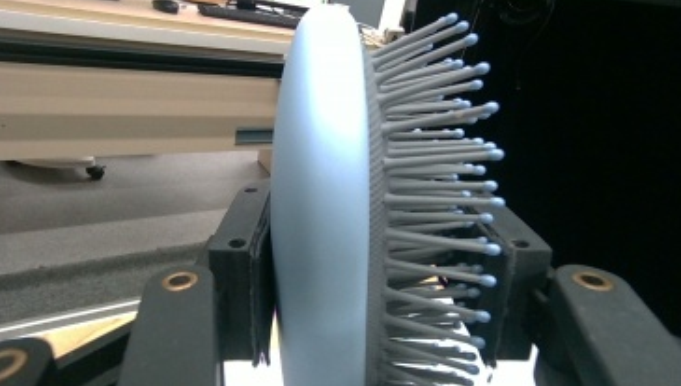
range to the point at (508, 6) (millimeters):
1222
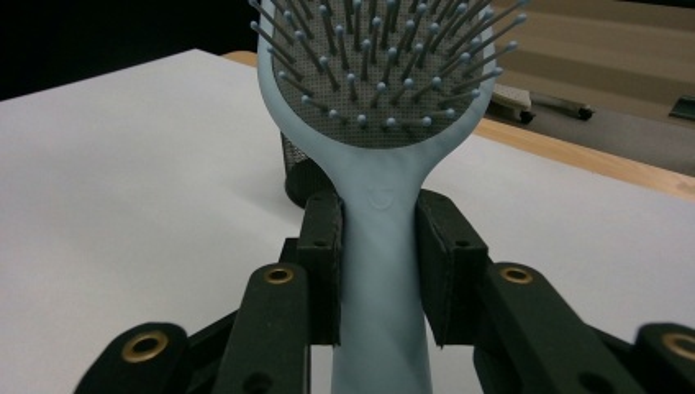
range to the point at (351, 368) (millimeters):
81
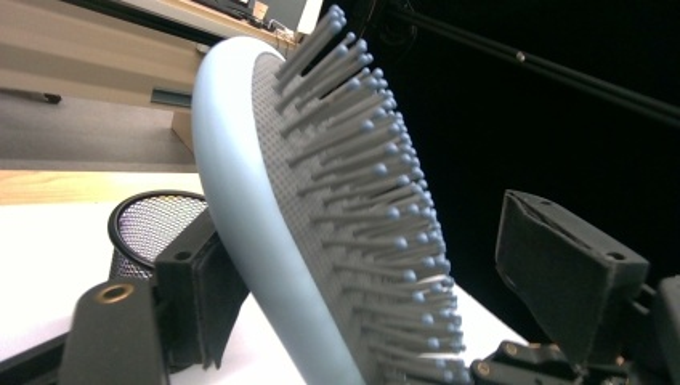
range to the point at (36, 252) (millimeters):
277
